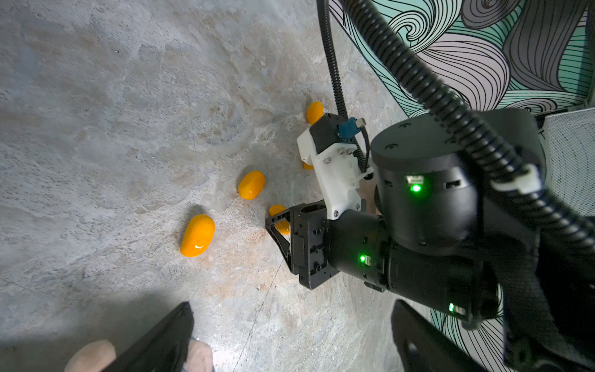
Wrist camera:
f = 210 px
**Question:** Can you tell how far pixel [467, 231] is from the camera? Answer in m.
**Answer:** 0.101 m

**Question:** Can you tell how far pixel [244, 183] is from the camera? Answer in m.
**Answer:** 0.239 m

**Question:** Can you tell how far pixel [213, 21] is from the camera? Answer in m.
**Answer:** 0.247 m

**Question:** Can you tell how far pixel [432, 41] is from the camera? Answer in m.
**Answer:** 0.482 m

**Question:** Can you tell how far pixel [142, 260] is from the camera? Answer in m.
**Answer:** 0.183 m

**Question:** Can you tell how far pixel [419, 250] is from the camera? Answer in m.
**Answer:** 0.115 m

